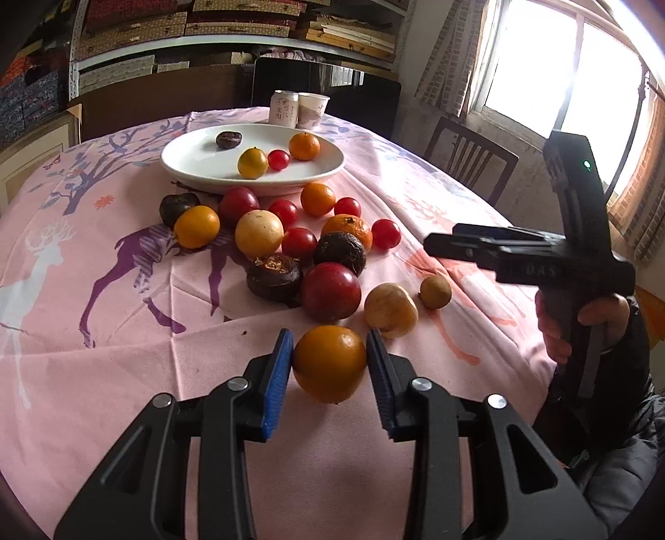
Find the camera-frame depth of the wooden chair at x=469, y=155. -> 31.6 inches.
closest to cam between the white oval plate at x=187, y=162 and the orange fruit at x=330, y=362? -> The orange fruit.
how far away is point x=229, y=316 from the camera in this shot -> 6.5 inches.
